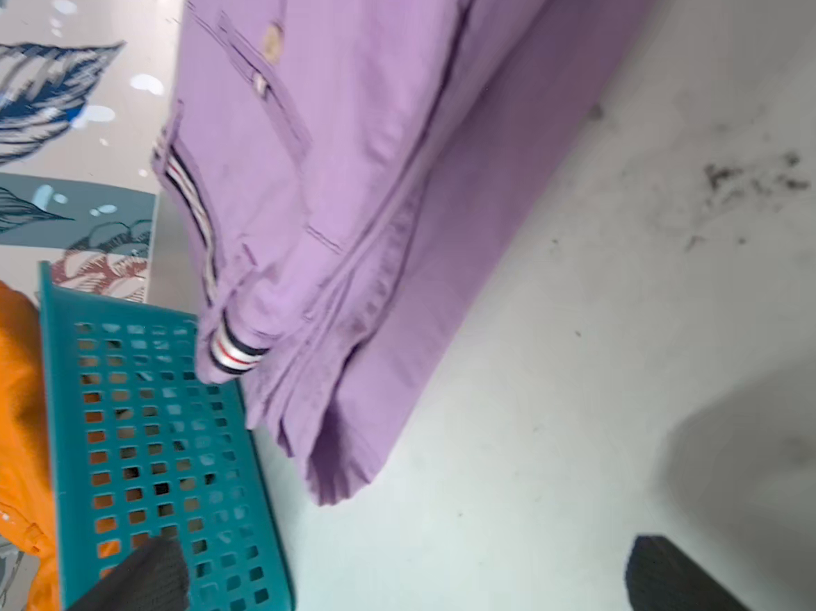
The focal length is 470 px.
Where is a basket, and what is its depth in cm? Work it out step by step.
Location: (156, 471)
Edges: (56, 493), (260, 475)
Size in pixels = √((260 - 56)² + (493 - 475)²) = 205 px
Actual size ≈ 10.0 cm
Distance = focal length · actual size / size in pixels = 470 · 10.0 / 205 = 22.9 cm
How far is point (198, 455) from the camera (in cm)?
26.0
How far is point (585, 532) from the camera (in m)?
0.121
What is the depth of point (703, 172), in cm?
9.9
